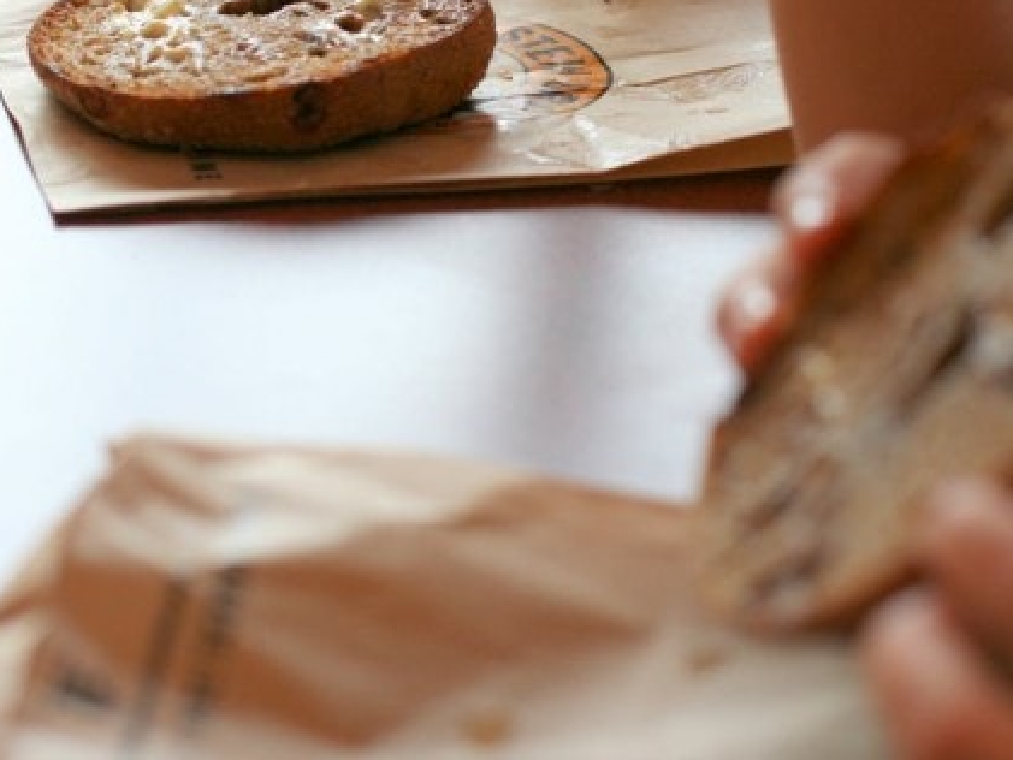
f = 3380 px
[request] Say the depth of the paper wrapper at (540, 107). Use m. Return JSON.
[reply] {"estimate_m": 0.765}
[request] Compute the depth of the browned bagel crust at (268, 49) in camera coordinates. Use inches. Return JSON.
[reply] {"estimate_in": 30.0}
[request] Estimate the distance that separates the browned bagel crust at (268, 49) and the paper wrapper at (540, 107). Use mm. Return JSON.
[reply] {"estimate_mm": 63}
